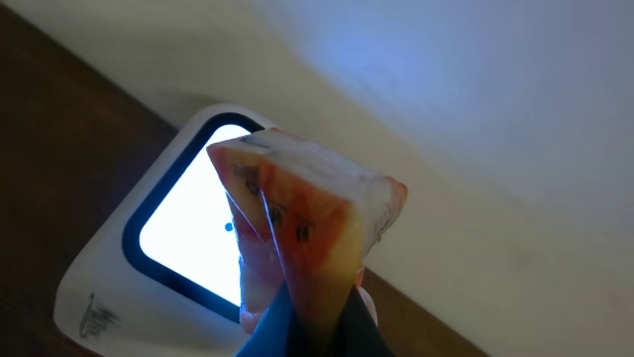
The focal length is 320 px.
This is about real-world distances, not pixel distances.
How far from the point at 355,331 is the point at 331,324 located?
14 mm

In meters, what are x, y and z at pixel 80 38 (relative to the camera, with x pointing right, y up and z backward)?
(-0.174, 0.104, -0.237)

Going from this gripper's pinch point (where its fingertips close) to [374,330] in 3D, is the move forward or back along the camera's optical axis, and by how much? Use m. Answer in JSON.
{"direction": "back", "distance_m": 0.031}

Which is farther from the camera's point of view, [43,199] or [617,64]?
[43,199]

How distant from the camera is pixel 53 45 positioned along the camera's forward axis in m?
0.24

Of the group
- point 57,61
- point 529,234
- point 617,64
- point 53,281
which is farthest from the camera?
point 57,61

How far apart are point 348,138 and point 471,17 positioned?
9.1 centimetres

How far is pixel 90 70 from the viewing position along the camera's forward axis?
0.806 feet

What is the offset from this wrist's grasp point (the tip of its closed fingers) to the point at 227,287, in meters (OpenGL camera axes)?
(-0.037, -0.012, -0.043)

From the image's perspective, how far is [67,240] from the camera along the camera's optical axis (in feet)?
0.58

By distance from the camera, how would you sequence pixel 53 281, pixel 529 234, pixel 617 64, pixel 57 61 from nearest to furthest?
1. pixel 617 64
2. pixel 53 281
3. pixel 529 234
4. pixel 57 61

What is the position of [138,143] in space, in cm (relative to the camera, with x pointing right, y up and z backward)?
(-12.7, 2.5, -23.1)

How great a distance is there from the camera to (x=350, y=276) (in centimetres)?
7.6

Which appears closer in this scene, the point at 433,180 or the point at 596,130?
the point at 596,130

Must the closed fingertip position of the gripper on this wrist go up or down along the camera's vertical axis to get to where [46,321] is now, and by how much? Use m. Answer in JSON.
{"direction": "down", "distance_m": 0.035}

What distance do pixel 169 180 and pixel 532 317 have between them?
269 mm

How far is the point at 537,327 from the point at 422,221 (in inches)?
5.07

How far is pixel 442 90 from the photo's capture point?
167mm

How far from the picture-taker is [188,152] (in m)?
0.15

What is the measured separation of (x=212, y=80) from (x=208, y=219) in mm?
111

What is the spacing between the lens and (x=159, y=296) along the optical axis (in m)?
0.13

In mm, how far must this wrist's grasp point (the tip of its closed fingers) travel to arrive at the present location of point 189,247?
70

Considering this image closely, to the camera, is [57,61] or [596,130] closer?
[596,130]

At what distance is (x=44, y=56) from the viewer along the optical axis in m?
0.23

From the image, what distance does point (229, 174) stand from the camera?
0.10 metres

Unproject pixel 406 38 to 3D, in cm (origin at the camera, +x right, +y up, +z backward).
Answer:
(4.6, 6.9, -15.9)

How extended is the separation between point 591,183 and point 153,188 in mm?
219
